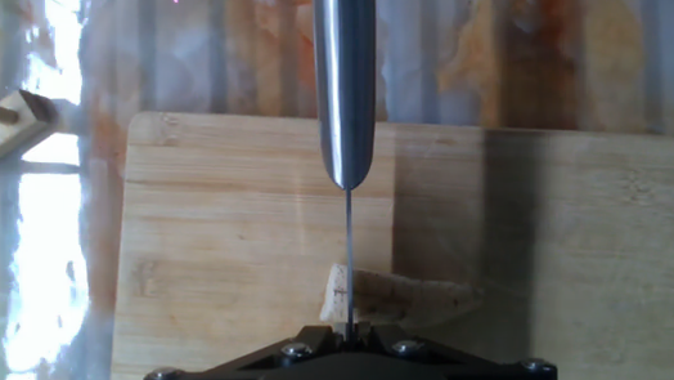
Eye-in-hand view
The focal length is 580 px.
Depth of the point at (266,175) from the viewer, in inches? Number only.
12.2
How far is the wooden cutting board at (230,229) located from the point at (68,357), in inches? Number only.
4.7
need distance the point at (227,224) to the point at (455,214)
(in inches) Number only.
4.8
